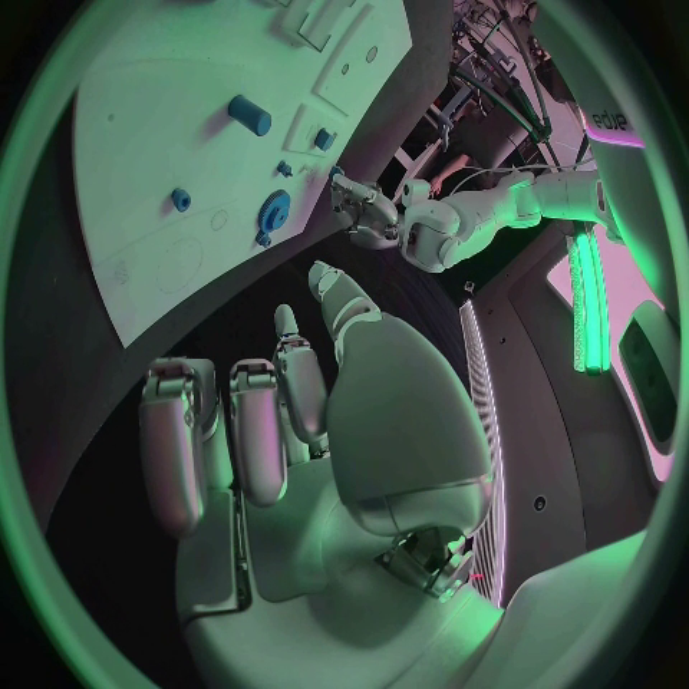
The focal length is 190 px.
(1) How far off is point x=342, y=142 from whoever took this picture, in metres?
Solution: 0.270
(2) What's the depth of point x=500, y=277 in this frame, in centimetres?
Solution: 214.6
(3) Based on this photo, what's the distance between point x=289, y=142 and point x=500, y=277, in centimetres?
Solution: 313.4
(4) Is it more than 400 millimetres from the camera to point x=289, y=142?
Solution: no
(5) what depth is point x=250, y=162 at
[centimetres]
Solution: 16.1
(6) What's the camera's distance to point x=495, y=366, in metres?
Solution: 1.541
